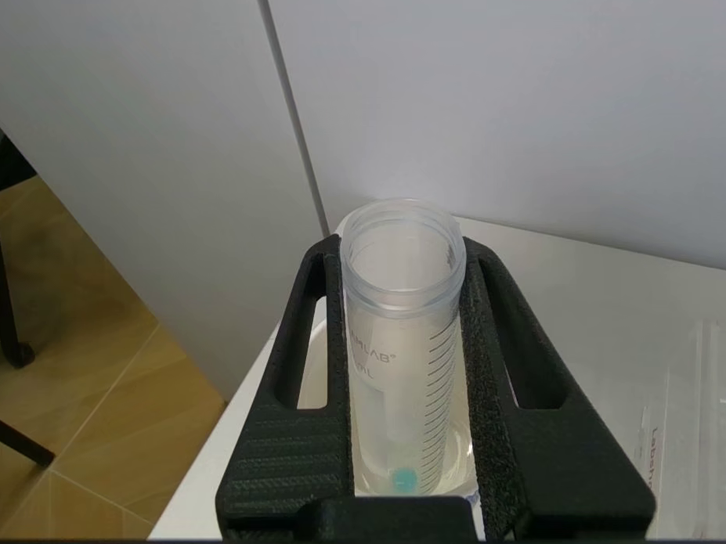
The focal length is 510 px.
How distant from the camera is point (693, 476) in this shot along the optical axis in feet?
0.72

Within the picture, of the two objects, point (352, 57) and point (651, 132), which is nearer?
point (651, 132)

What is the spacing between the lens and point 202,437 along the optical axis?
1076mm

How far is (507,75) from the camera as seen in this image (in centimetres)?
25.7

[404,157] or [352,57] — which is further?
[404,157]

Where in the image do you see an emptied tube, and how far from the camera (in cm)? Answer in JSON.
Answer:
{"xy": [402, 336], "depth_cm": 12.1}

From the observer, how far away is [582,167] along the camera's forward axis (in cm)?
28.2

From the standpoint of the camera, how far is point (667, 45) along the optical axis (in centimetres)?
21.7

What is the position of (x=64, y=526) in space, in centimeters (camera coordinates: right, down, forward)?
(-60.1, 51.2, 100.2)

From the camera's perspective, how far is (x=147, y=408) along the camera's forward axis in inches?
44.98

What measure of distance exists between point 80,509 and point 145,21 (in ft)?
3.41

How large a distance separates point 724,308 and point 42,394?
1387 mm

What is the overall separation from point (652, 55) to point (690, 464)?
0.18 meters

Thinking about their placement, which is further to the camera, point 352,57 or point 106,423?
point 106,423

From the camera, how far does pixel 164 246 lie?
24.62 inches

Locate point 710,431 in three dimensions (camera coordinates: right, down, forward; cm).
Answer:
(12.9, 5.9, 18.8)

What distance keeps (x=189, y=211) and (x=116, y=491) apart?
2.607 feet

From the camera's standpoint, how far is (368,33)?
0.883 feet
